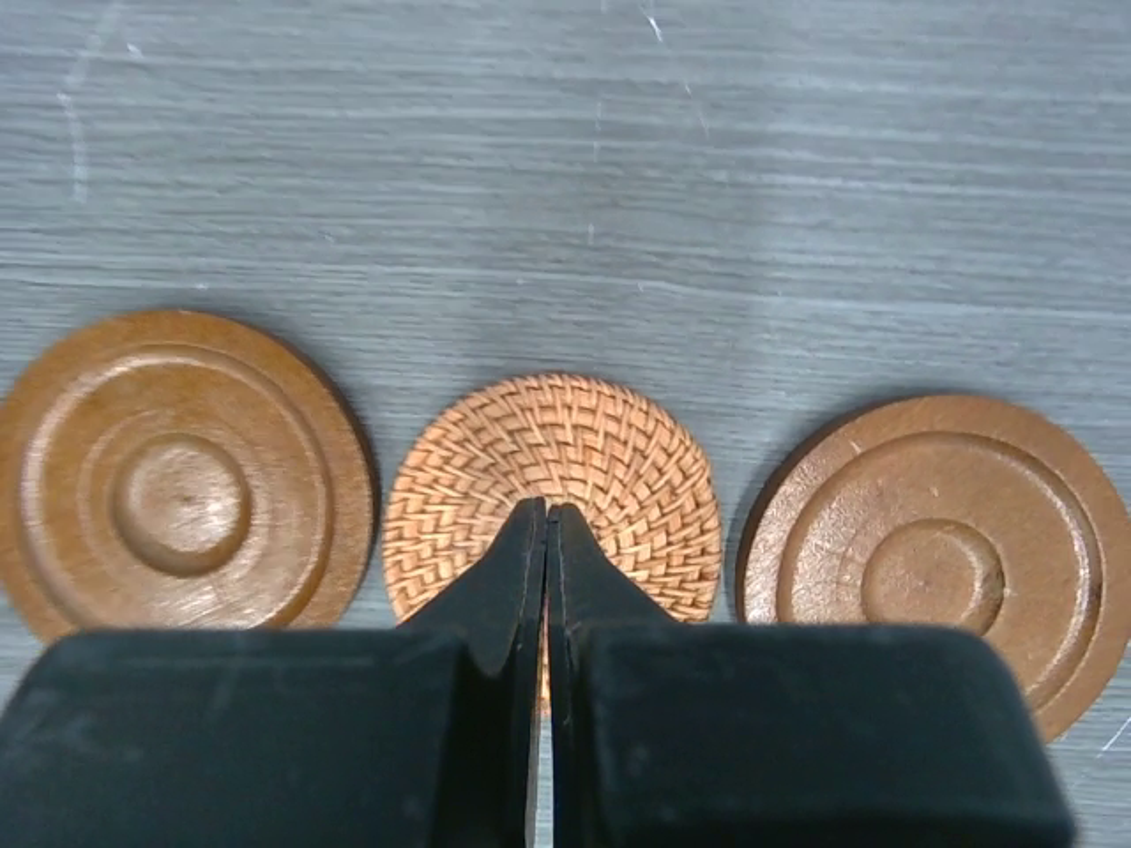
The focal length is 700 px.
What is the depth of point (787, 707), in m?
0.032
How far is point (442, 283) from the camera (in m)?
0.196
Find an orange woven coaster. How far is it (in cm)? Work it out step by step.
Location: (587, 442)
Opposite edges: (391, 495), (715, 499)
Apparent size = √((715 - 391)² + (499 - 495)²) = 324 px
Physical size ≈ 9.1 cm
Depth = focal length × physical size / apparent size = 700 × 9.1 / 324 = 19.7 cm
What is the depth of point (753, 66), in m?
0.189
